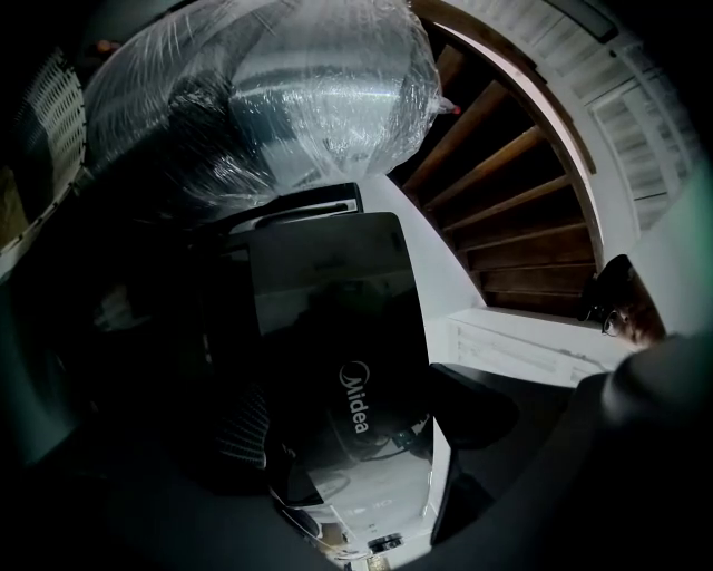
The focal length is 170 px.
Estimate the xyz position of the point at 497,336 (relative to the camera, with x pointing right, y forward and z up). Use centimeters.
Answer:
(144.5, 135.6, -53.7)

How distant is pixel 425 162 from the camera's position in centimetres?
104.2

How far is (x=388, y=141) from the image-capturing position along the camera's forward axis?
1.064ft

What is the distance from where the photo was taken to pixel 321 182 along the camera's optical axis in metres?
0.48

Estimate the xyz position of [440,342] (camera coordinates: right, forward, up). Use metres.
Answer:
(1.424, 2.513, -0.988)

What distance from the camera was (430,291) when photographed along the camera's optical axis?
5.176 ft

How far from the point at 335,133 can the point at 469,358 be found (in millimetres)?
2735

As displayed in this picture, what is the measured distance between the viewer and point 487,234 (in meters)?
1.11

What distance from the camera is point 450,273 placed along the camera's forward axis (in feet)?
5.15

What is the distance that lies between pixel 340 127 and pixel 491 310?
1.97 m

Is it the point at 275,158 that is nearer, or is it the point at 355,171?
the point at 275,158

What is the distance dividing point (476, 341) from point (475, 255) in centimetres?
118.7

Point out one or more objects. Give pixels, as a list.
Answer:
- dark panel (333,334)

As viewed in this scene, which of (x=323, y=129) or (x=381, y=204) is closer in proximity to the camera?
(x=323, y=129)

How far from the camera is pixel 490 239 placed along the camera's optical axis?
1083 mm

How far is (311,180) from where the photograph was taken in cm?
44.6

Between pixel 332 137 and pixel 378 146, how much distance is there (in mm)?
118

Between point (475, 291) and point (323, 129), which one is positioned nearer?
point (323, 129)
